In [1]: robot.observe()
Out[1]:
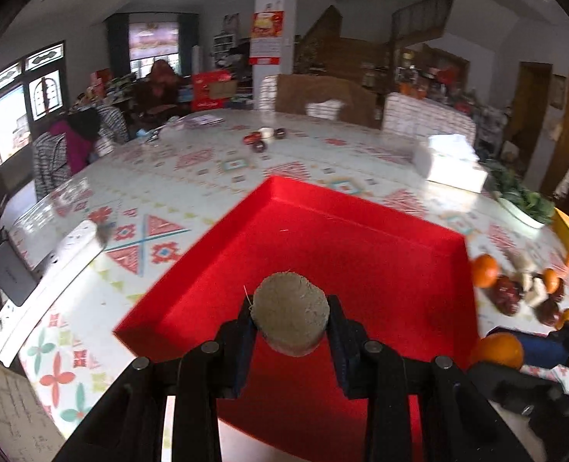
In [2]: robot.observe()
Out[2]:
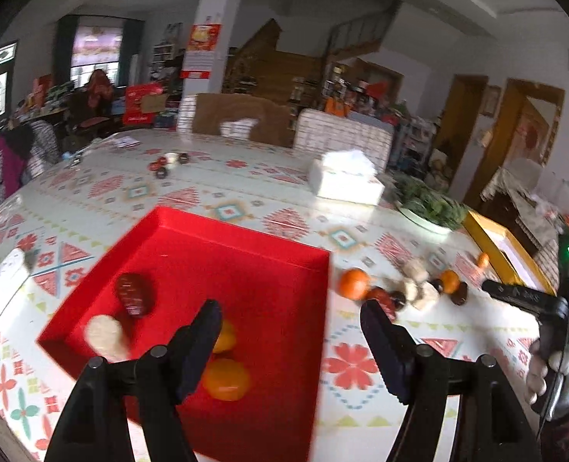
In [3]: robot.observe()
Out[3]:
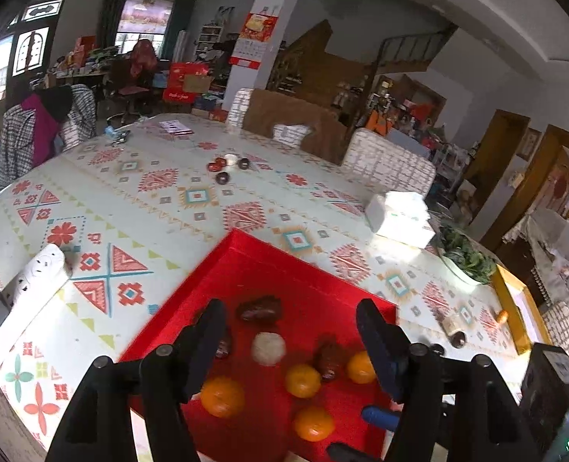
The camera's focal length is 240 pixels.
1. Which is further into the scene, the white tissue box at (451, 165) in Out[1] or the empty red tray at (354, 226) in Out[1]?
The white tissue box
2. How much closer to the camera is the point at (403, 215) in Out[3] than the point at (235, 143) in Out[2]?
236 mm
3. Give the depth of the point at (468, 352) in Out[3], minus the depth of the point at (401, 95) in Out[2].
-3401 mm
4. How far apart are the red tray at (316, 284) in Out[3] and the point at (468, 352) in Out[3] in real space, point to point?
303 mm
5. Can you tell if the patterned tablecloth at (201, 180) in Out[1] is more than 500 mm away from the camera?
No
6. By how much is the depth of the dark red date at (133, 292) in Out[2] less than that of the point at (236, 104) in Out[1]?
2097 mm
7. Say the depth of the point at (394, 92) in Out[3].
2496 mm
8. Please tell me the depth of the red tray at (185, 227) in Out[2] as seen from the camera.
289 mm
